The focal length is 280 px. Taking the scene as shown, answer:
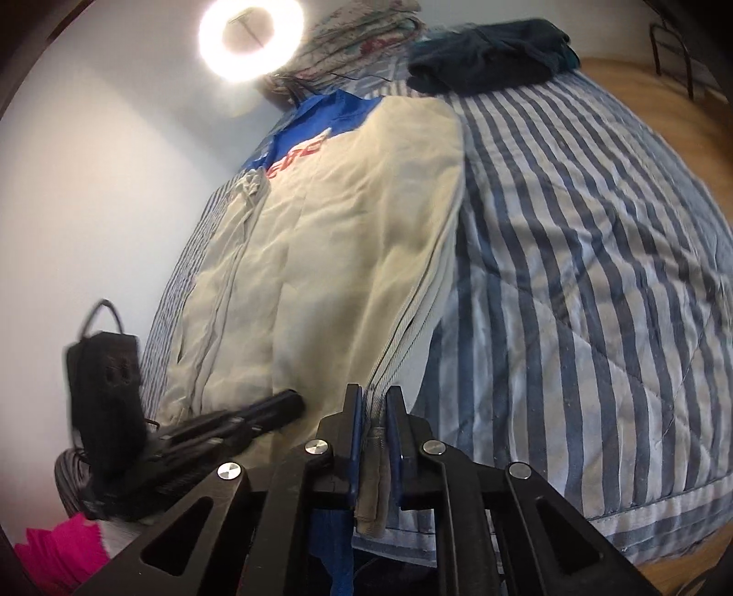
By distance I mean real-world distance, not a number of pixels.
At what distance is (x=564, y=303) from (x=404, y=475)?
0.190m

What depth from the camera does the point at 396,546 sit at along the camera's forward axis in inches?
5.73

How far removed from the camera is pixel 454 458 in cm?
7.4

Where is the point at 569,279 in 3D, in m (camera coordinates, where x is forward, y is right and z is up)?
(0.186, 0.166, 0.030)

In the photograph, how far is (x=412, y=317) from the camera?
0.546ft

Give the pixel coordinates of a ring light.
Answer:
[251, 34]

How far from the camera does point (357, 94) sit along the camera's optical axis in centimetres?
61.3

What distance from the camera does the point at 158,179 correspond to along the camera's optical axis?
1.957ft

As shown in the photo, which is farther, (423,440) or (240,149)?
(240,149)

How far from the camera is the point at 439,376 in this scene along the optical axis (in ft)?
0.672

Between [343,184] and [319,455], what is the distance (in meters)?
0.317

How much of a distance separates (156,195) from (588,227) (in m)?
0.952

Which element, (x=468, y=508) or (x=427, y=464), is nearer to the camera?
(x=468, y=508)

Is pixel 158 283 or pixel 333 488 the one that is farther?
pixel 158 283

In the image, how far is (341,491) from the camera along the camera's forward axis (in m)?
0.067

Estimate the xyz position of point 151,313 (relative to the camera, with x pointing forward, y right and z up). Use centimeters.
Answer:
(58.8, -56.7, 0.7)

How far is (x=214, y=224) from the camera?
1.976 ft

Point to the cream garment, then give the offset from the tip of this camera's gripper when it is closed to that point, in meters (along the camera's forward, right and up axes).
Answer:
(344,229), offset (0.146, -0.023, 0.125)

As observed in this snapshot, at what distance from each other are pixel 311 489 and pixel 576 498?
0.580ft

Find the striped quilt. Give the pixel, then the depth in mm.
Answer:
[572,274], 186 mm
